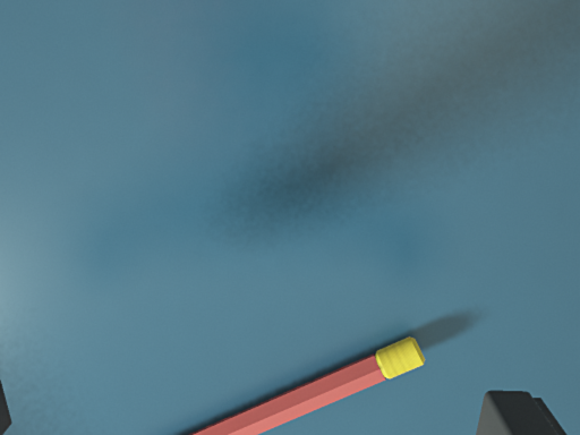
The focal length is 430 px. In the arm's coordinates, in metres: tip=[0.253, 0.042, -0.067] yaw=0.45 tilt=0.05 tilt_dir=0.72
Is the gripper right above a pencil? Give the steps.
Pencil: at (321, 391)
Going straight down, the gripper lands at: (251, 318)
Offset right in the picture ≈ 0.019 m
Offset up in the picture ≈ -0.019 m
Picture right, in the arm's axes = (cos(yaw), sin(yaw)) = (cos(0.45), sin(0.45)) = (0.900, 0.435)
Picture up, in the arm's axes = (-sin(yaw), cos(yaw)) = (-0.435, 0.900)
Move = offset right × picture right + offset up × picture up = 0.019 × (0.900, 0.435) + (-0.019) × (-0.435, 0.900) = (0.025, -0.009) m
Goal = tip + move = (0.253, 0.042) + (0.025, -0.009) = (0.278, 0.033) m
Length of the move = √(0.025² + (-0.009)²) = 0.027 m
Lined up (within 0.02 m)? 0.027 ≥ 0.02, so no
